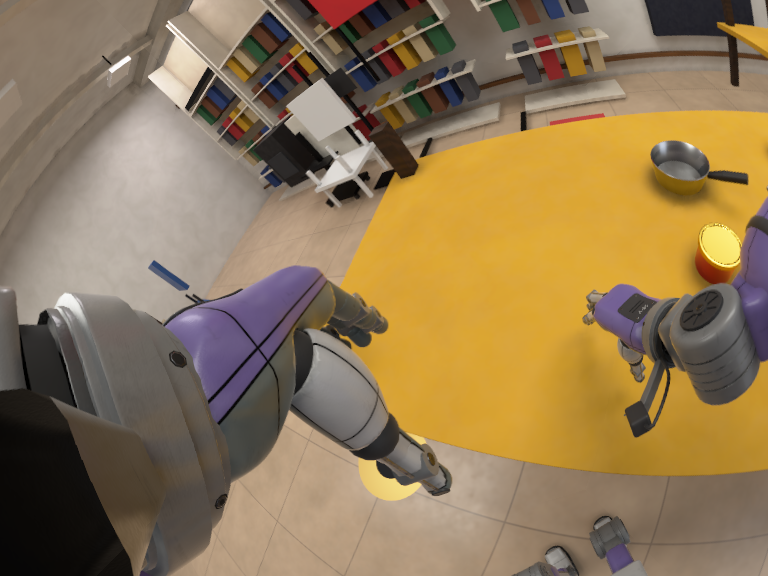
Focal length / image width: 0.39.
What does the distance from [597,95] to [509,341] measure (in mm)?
2605

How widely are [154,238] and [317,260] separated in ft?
10.91

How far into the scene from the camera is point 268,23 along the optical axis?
196.9 cm

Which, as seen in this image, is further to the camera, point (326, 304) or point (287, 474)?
point (287, 474)

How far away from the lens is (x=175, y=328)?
0.199 ft

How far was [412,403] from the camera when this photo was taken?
51.8cm

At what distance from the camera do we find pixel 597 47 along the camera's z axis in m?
1.33

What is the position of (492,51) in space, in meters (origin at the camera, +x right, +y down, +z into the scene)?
(1.058, -2.306, 2.127)

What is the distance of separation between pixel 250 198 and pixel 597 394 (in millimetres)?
5934

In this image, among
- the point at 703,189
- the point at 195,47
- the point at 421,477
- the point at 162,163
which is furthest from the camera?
the point at 162,163

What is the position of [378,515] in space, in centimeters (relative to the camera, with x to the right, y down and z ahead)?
(-2.6, 105.9, 110.7)

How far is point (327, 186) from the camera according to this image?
230.5cm

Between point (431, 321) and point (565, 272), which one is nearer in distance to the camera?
point (565, 272)

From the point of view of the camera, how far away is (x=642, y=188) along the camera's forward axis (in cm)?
43.8

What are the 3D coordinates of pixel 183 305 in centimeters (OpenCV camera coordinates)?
(-334.7, 29.2, 419.4)

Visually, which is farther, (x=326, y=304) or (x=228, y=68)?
(x=228, y=68)

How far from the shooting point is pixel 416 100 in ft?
8.13

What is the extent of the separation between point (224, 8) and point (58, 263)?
13.645 ft

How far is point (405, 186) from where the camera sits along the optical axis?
37.86 inches

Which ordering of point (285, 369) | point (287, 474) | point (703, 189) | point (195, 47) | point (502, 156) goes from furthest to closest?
1. point (195, 47)
2. point (287, 474)
3. point (502, 156)
4. point (703, 189)
5. point (285, 369)

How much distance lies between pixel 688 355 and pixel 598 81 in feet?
10.53

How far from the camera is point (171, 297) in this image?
403.1 cm

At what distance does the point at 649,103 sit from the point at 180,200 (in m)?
6.21
